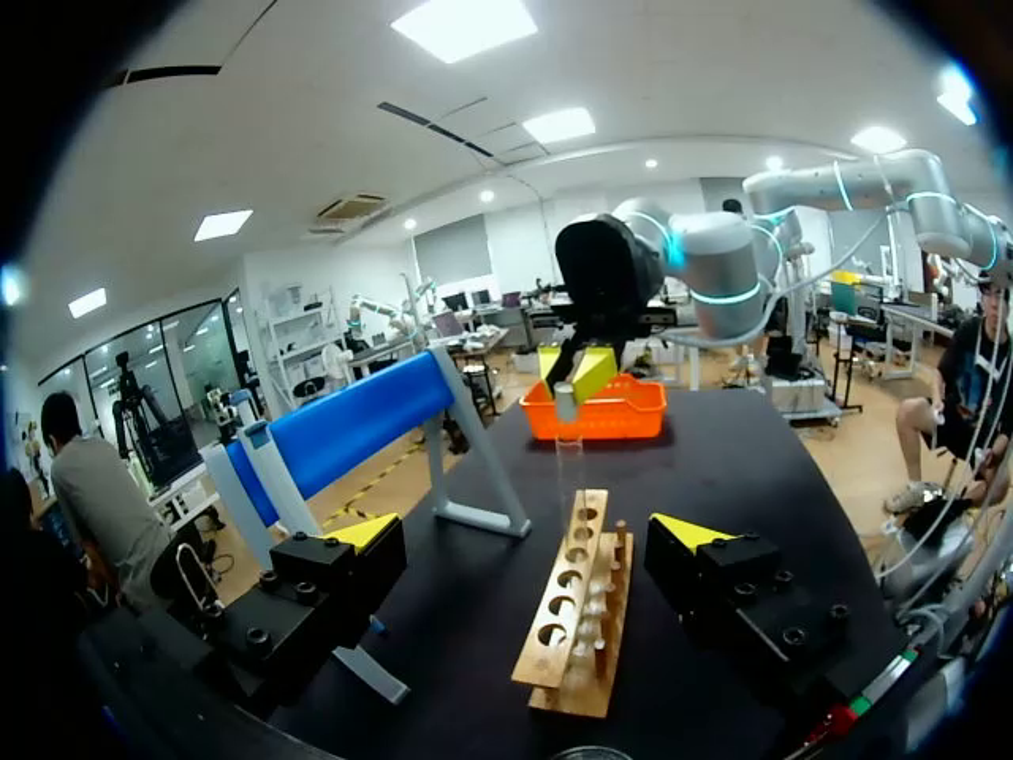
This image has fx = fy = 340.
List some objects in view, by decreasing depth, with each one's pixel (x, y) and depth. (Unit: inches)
orange plastic basket: [627, 407]; 24.0 in
wooden test tube rack: [543, 661]; 7.4 in
blue and grey stand: [266, 477]; 7.2 in

